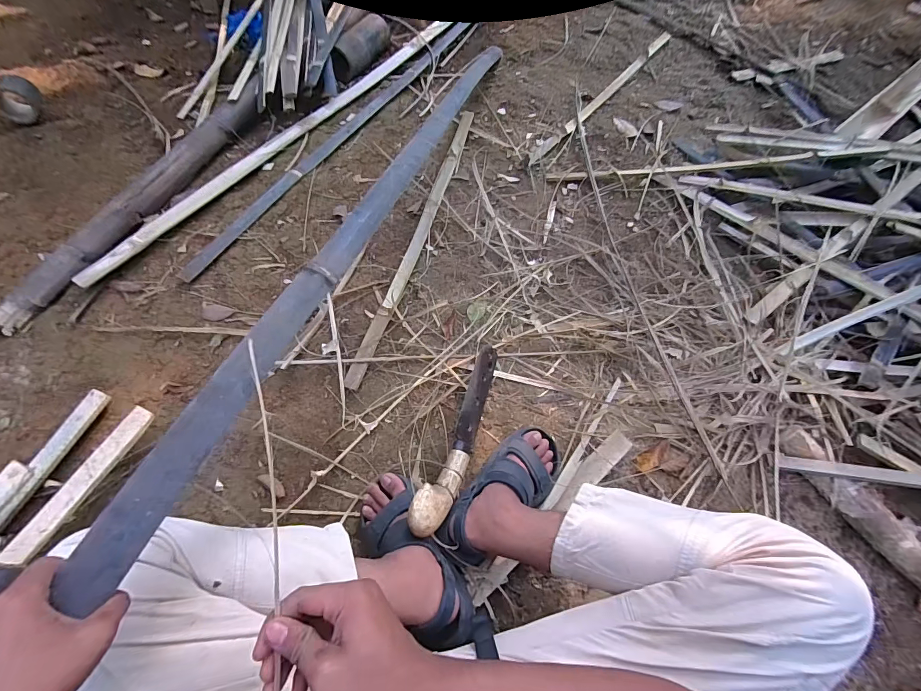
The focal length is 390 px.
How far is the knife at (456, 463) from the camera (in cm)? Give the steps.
Opposite edges: (496, 354), (415, 536)
Actual span across the view: about 35.4 cm
Span in pixels = sqrt((496 - 415)^2 + (536 - 354)^2) = 199 px
Depth = focal length * actual span / span in pixels = 390 * 35.4 / 199 = 69.4 cm
